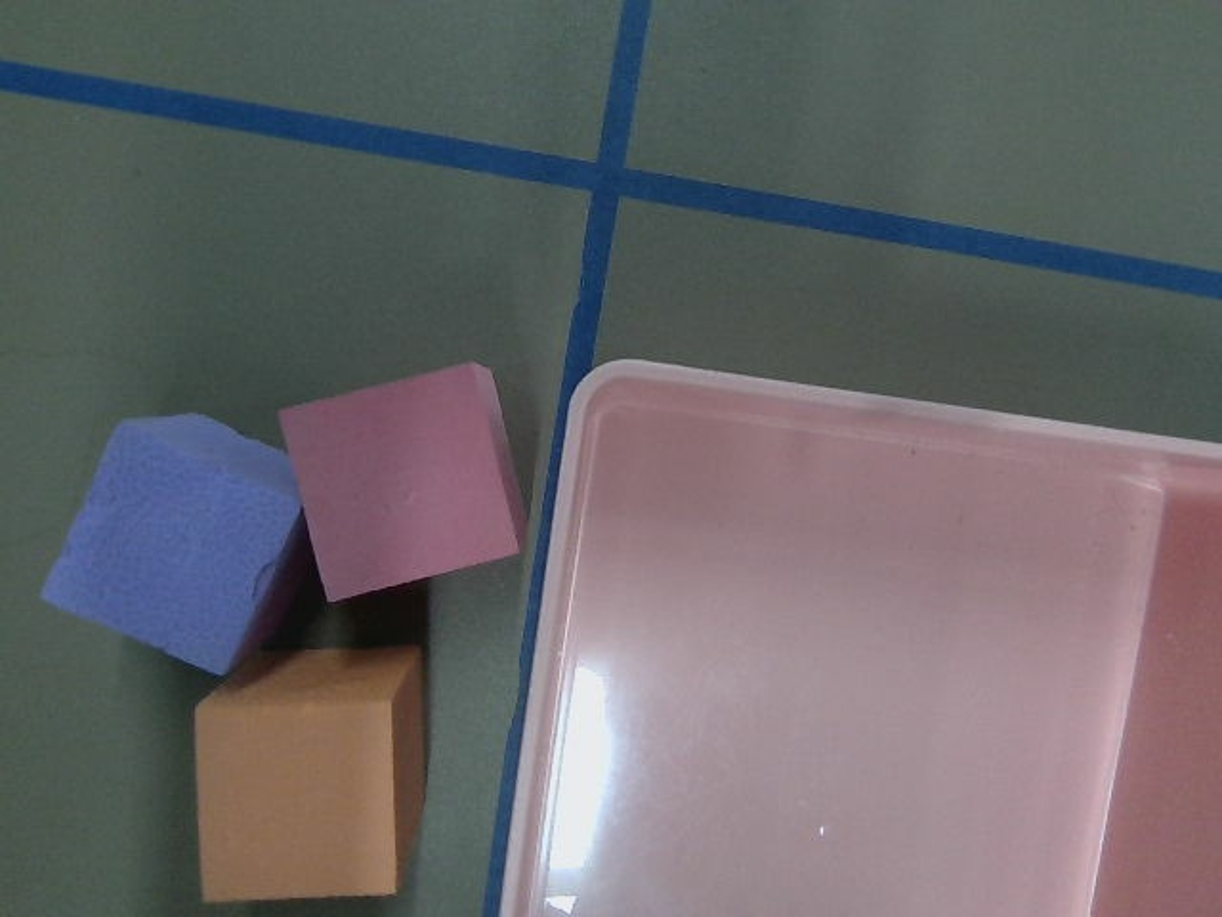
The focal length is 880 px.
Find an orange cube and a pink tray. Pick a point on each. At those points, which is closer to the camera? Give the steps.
Orange cube: at (312, 736), depth: about 26.9 cm
Pink tray: at (881, 654), depth: about 34.1 cm
Comparison: 26.9 < 34.1
Answer: orange cube
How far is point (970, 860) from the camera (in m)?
0.349
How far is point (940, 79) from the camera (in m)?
0.327
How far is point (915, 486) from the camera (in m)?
0.337
